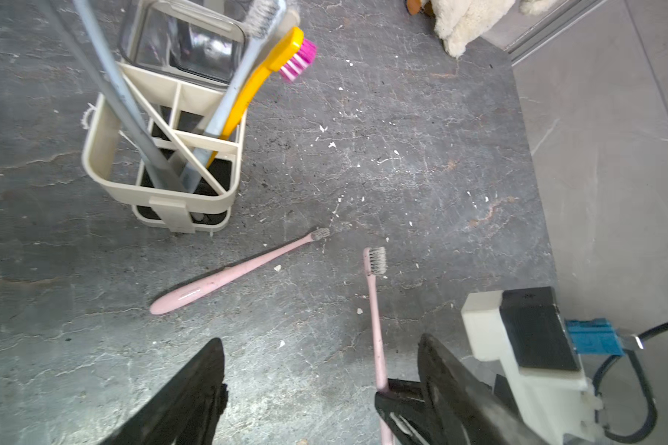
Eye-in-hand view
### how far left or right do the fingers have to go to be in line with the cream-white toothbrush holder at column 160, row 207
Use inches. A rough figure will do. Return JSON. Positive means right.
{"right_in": -4}

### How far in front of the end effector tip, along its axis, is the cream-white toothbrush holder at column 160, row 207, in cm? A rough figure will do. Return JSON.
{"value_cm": 8}

